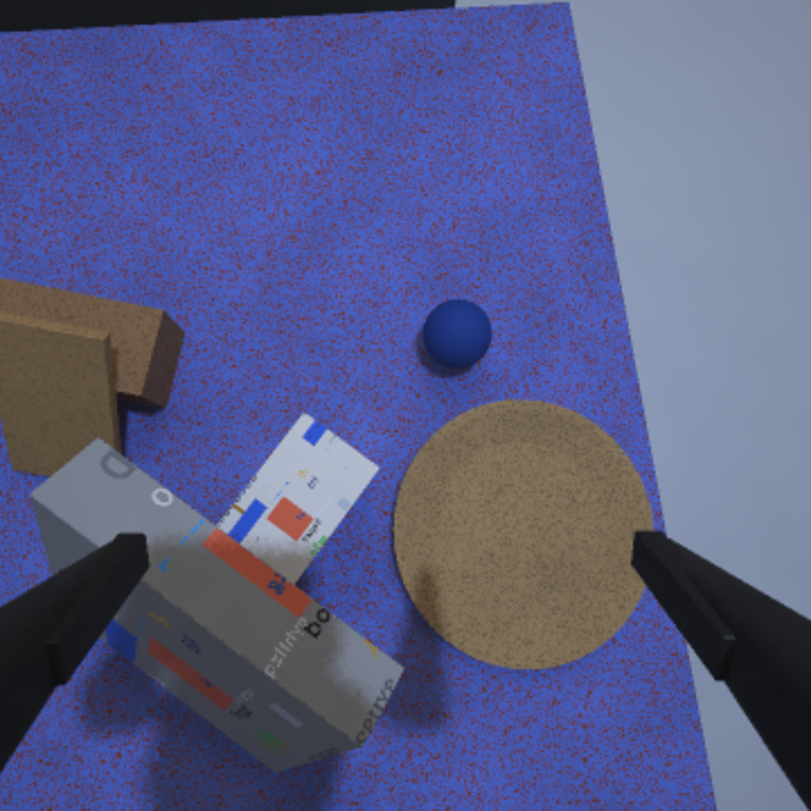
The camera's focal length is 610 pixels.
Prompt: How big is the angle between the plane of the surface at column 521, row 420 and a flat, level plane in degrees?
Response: 23°.

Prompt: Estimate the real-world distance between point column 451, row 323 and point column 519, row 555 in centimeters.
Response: 14 cm.

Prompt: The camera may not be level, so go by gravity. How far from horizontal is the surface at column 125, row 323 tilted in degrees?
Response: 0°.

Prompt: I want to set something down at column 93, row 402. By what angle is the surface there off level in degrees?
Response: 44°.

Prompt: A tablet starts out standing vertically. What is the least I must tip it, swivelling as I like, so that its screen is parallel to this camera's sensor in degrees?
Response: 80°.

